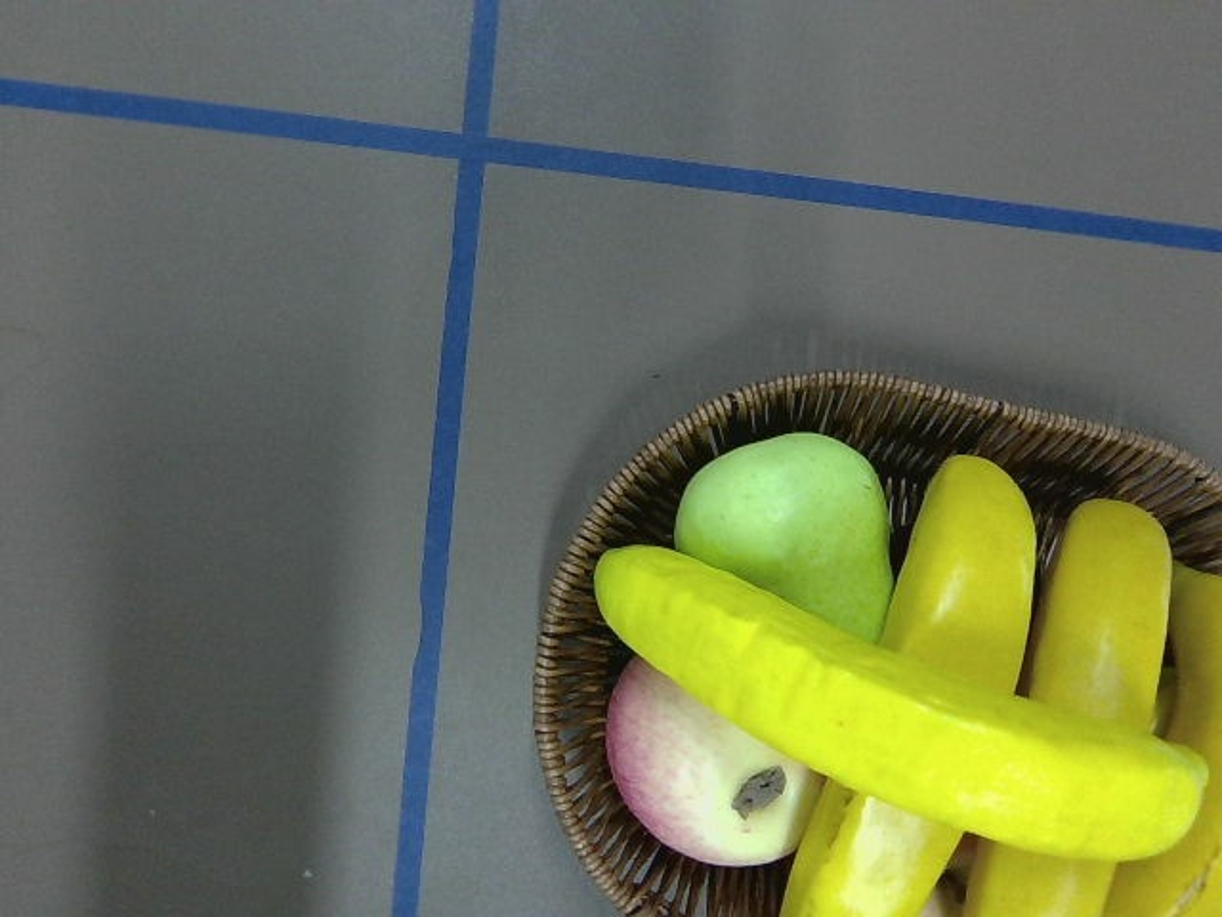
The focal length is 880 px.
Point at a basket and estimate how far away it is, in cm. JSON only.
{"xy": [905, 425], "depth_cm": 34.5}
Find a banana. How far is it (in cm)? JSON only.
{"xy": [1100, 625], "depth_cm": 27.8}
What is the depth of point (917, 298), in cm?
37.3
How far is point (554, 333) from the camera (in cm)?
35.7
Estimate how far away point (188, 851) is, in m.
0.343
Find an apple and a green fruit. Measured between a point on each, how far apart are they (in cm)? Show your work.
Apple: pixel (711, 791), depth ≈ 28.5 cm
Green fruit: pixel (787, 511), depth ≈ 29.4 cm
Gap in the image plane ≈ 9.4 cm
Depth gap = 29.4 − 28.5 = 0.9 cm
Straight-line distance = √(gap in the image plane² + depth gap²) = √(9.4² + 0.9²) = 9.4 cm
